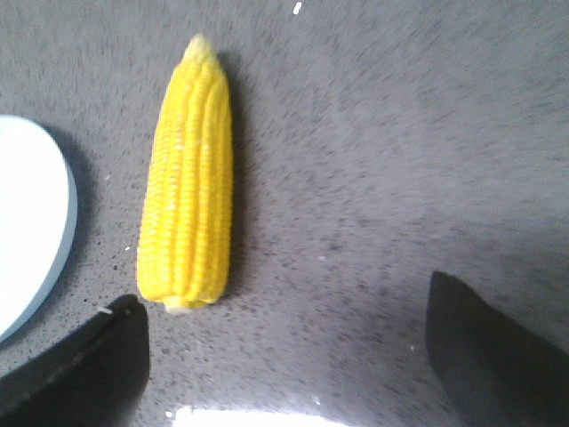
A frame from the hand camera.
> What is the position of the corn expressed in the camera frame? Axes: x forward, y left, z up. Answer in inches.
(8.9, 2.0, -1.2)
